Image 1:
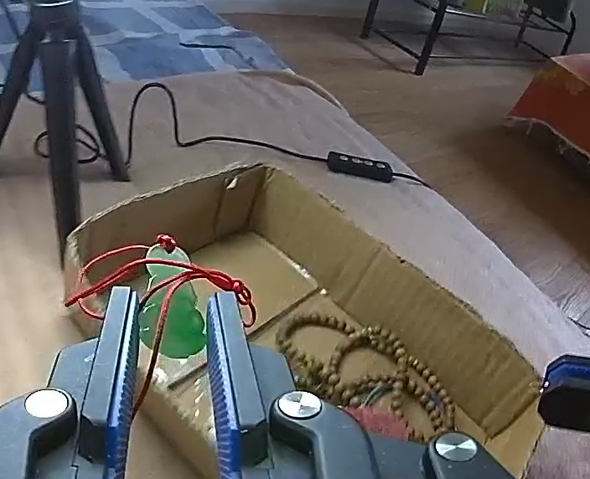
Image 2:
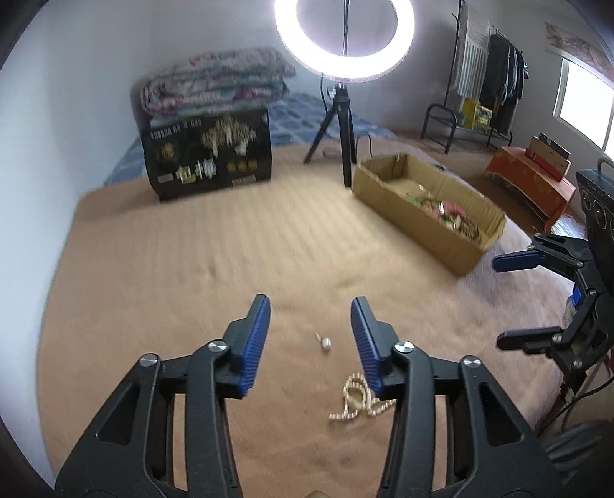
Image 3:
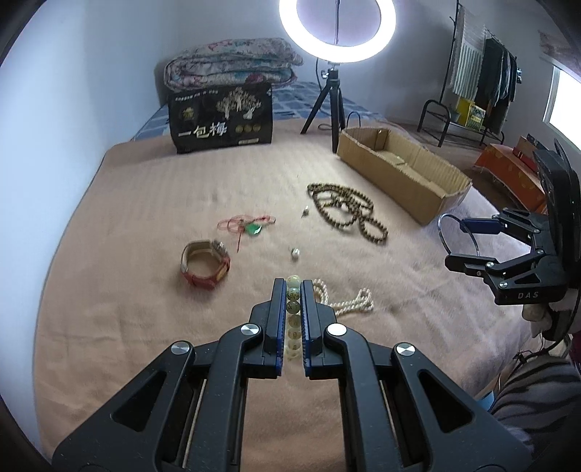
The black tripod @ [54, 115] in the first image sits 28.3 centimetres from the camera.
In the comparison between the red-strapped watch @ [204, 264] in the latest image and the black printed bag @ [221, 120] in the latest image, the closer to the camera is the red-strapped watch.
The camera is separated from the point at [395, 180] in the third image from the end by 53.8 centimetres.
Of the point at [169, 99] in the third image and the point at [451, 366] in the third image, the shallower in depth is the point at [451, 366] in the third image.
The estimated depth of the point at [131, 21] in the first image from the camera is 70.9 centimetres.
